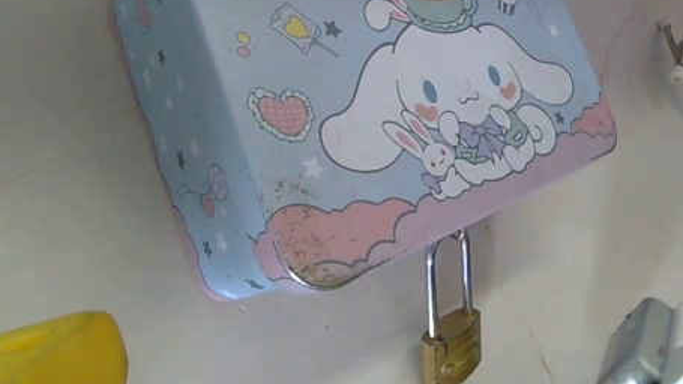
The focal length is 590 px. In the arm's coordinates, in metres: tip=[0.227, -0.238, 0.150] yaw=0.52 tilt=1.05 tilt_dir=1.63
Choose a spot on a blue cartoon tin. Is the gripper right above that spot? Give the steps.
Blue cartoon tin: pixel (361, 77)
Going straight down, the gripper lands at: (160, 370)
Error right in the picture ≈ 0.026 m
Error up in the picture ≈ 0.083 m
Picture right, in the arm's axes = (cos(yaw), sin(yaw)) = (cos(0.52), sin(0.52)) = (0.868, 0.497)
Picture up, in the arm's axes = (-sin(yaw), cos(yaw)) = (-0.497, 0.868)
Move = error right * picture right + error up * picture up = 0.026 * (0.868, 0.497) + 0.083 * (-0.497, 0.868) = (-0.019, 0.085) m
New position = tip + move = (0.227, -0.238) + (-0.019, 0.085) = (0.208, -0.153) m
Distance to move = sqrt((-0.019)^2 + 0.085^2) = 0.087 m
Lined up (within 0.02 m)? 0.087 >= 0.02, so no
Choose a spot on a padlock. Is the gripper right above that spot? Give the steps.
Padlock: pixel (452, 345)
Going straight down, the gripper lands at: (160, 370)
Error right in the picture ≈ 0.108 m
Error up in the picture ≈ 0.012 m
Picture right, in the arm's axes = (cos(yaw), sin(yaw)) = (cos(0.52), sin(0.52)) = (0.868, 0.497)
Picture up, in the arm's axes = (-sin(yaw), cos(yaw)) = (-0.497, 0.868)
Move = error right * picture right + error up * picture up = 0.108 * (0.868, 0.497) + 0.012 * (-0.497, 0.868) = (0.088, 0.064) m
New position = tip + move = (0.227, -0.238) + (0.088, 0.064) = (0.315, -0.174) m
Distance to move = sqrt(0.088^2 + 0.064^2) = 0.109 m
Lined up (within 0.02 m)? 0.109 >= 0.02, so no
